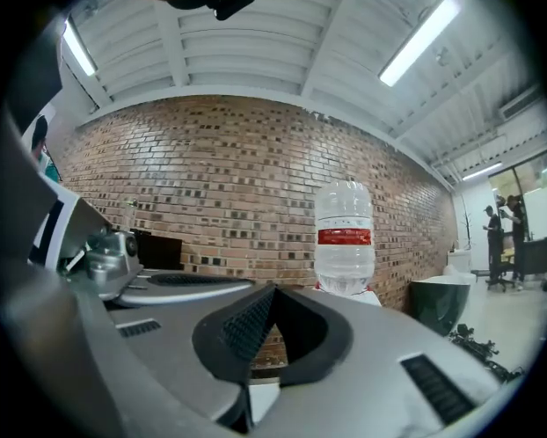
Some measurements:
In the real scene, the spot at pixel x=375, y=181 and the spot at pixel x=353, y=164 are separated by 30 cm, point to point.
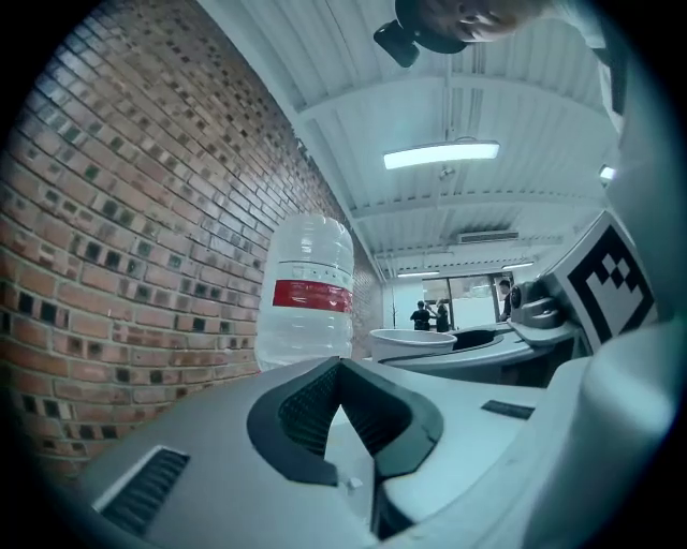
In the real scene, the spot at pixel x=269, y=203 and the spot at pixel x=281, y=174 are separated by 26 cm, point to point.
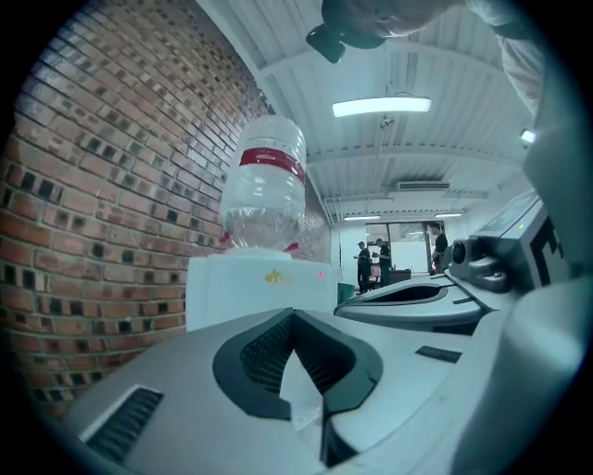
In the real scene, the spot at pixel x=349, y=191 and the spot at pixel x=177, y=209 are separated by 379 cm, point to point.
